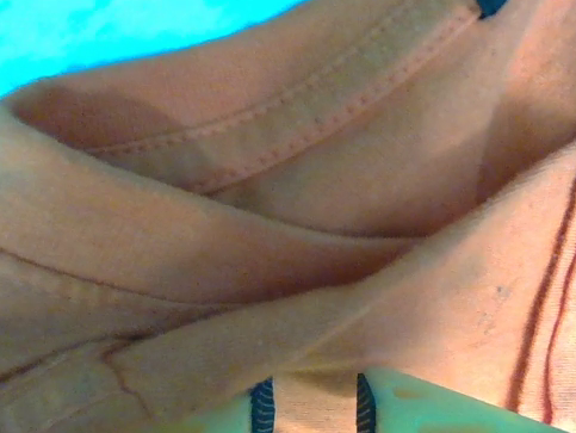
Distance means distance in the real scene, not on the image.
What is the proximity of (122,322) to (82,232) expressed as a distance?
0.58 inches

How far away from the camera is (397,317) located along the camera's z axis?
91mm

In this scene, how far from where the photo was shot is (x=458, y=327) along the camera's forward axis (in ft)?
0.326

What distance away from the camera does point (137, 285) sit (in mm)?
72

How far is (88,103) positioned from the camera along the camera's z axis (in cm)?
7.1

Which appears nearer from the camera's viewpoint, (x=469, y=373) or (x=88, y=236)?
(x=88, y=236)

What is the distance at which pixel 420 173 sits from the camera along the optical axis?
87 millimetres

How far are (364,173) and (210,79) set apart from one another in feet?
0.101

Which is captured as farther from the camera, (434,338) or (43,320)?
(434,338)

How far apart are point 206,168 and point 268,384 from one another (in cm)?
4.2

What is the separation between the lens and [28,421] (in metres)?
0.061

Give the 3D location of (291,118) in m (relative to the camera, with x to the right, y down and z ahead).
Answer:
(0.001, -0.017, 0.079)

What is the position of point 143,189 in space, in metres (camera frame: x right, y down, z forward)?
(-0.021, -0.004, 0.070)

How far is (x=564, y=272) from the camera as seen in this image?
0.344 feet

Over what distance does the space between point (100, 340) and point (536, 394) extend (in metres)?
0.102

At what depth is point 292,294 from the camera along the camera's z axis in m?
0.082

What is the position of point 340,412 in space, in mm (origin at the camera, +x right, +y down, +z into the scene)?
(11, 40, 95)

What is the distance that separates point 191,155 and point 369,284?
0.038 m

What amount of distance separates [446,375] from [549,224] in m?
0.041

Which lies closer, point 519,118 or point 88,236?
point 88,236

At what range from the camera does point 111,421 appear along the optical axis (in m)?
0.065
